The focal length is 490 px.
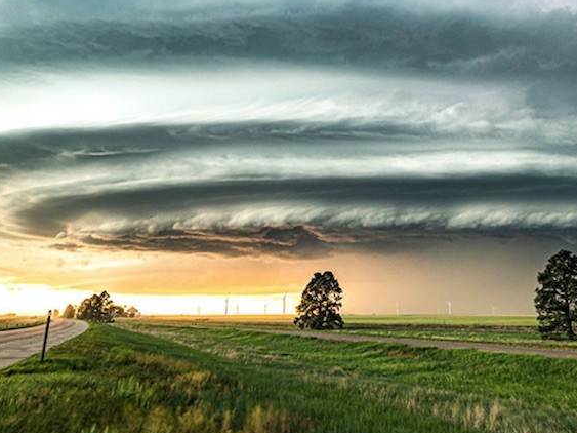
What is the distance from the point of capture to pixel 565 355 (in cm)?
3127

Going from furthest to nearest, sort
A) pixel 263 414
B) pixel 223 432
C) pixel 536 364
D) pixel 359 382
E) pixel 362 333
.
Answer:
1. pixel 362 333
2. pixel 536 364
3. pixel 359 382
4. pixel 263 414
5. pixel 223 432

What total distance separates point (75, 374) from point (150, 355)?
11.6 metres

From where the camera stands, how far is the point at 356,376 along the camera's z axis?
2397 centimetres

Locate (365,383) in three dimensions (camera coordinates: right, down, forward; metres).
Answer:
(3.19, 6.76, 19.49)

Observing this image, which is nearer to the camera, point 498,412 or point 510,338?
point 498,412

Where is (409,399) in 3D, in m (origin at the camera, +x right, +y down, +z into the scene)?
(3.66, 5.48, 14.28)

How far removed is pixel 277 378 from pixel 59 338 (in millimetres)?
48907

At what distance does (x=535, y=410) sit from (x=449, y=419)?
188 inches

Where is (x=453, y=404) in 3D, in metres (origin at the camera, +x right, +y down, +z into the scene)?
(4.82, 5.47, 13.76)

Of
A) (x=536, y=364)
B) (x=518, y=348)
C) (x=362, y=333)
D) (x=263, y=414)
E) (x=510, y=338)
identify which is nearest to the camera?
(x=263, y=414)

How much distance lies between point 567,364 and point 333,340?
37419 millimetres

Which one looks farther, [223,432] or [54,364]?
[54,364]

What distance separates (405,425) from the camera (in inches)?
381

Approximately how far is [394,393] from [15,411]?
11206mm

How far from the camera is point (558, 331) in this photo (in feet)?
192

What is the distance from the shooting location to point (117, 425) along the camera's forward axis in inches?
306

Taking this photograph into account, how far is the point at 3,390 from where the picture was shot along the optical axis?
39.3 ft

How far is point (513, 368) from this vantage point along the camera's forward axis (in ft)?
92.2

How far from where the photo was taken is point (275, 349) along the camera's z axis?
2104 inches

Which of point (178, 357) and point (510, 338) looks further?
point (510, 338)

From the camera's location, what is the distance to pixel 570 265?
57.0 m

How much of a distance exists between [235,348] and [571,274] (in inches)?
1611
